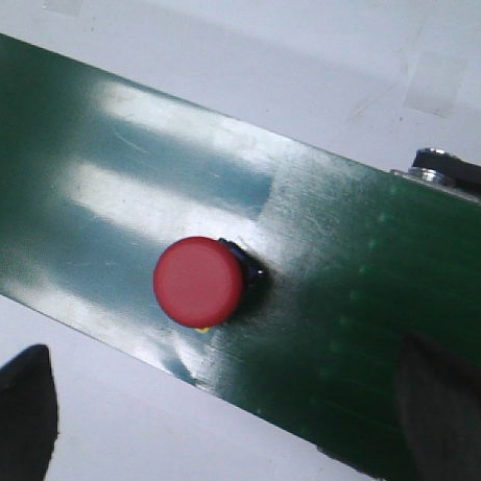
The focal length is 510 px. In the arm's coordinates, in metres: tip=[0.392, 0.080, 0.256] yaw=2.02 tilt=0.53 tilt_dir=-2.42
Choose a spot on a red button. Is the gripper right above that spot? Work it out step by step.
Red button: at (197, 281)
Spot straight below the gripper: (279, 343)
Gap right in the picture ~ -0.021 m
Gap up in the picture ~ 0.027 m
Picture right, in the arm's axes = (cos(yaw), sin(yaw)) = (cos(2.02), sin(2.02)) = (-0.434, 0.901)
Picture up, in the arm's axes = (-sin(yaw), cos(yaw)) = (-0.901, -0.434)
Move = gap right * picture right + gap up * picture up = -0.021 * (-0.434, 0.901) + 0.027 * (-0.901, -0.434) = (-0.015, -0.031) m
Goal = tip + move = (0.392, 0.080) + (-0.015, -0.031) = (0.377, 0.049) m
Length of the move = sqrt((-0.015)**2 + (-0.031)**2) = 0.034 m
Lined up (within 0.02 m)? 0.034 >= 0.02, so no
